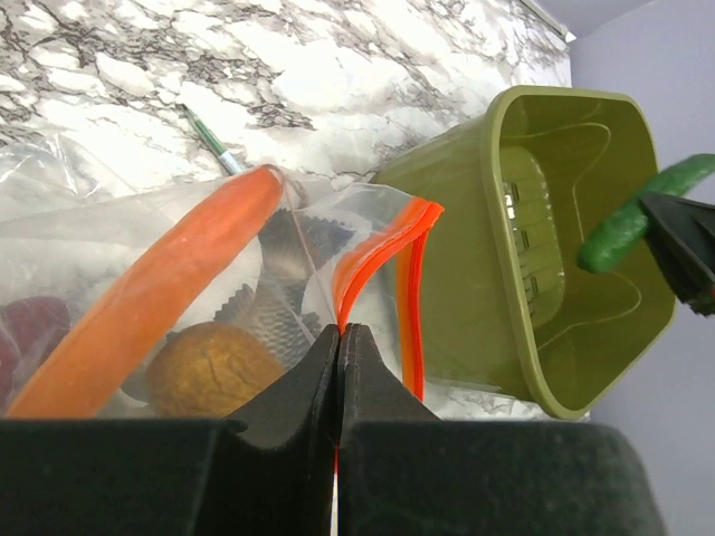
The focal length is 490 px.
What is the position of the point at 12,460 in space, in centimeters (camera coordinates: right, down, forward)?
(-2.4, 1.3, 3.3)

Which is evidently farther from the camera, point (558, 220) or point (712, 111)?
point (712, 111)

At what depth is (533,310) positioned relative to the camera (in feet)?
2.096

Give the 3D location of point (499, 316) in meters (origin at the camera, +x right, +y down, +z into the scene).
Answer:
(0.107, 0.037, 0.363)

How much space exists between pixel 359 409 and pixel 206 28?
397 millimetres

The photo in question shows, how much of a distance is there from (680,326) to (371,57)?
612mm

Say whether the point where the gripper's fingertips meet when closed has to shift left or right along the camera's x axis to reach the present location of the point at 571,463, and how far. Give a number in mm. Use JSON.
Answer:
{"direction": "right", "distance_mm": 19}

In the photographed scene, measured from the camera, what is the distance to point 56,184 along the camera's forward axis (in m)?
0.307

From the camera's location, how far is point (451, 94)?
0.604 m

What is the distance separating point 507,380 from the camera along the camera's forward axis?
37.6cm

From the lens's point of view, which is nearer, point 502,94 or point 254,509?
point 254,509

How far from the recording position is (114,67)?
34.2 cm

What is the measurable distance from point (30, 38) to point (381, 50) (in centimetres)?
33.1

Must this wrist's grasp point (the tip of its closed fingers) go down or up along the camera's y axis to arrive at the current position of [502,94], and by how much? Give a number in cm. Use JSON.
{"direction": "up", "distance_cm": 15.1}

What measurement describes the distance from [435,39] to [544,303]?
1.219 ft

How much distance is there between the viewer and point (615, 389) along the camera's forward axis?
78.8 cm

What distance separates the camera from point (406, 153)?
0.446 meters

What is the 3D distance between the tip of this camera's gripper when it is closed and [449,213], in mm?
256

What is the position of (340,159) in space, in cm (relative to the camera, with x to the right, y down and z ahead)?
(-1.7, -10.6, 47.2)

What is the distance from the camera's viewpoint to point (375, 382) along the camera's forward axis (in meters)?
0.098

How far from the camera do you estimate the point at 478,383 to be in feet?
1.348

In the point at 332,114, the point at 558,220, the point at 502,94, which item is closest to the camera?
the point at 502,94

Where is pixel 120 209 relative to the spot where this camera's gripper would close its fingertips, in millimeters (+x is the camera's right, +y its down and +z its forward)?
(-154, -59, 175)

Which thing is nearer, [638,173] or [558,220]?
[638,173]

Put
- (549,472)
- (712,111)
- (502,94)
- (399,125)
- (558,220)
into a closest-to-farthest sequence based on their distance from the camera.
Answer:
(549,472)
(502,94)
(399,125)
(558,220)
(712,111)

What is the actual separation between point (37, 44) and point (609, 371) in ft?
1.762

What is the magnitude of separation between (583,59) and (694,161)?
62.1 centimetres
